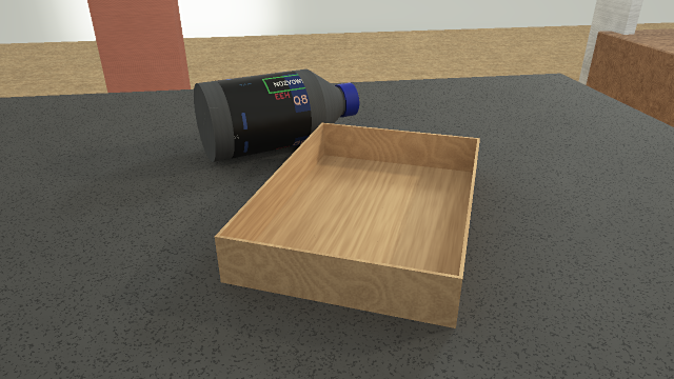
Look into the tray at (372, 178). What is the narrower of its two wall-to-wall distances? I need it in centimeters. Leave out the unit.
12.3
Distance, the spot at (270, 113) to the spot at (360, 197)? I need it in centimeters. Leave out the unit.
10.4
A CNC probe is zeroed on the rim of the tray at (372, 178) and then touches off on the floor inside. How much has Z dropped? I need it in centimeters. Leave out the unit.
2.8
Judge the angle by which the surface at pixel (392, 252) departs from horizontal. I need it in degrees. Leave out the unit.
0
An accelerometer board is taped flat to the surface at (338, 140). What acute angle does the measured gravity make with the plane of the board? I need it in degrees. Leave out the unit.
0
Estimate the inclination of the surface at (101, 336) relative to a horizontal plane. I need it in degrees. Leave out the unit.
0
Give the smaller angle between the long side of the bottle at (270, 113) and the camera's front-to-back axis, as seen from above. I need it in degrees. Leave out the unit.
63
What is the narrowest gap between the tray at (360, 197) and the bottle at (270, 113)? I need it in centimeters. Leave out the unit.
0.6
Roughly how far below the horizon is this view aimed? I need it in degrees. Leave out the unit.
28
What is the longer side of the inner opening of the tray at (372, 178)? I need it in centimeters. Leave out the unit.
17.5
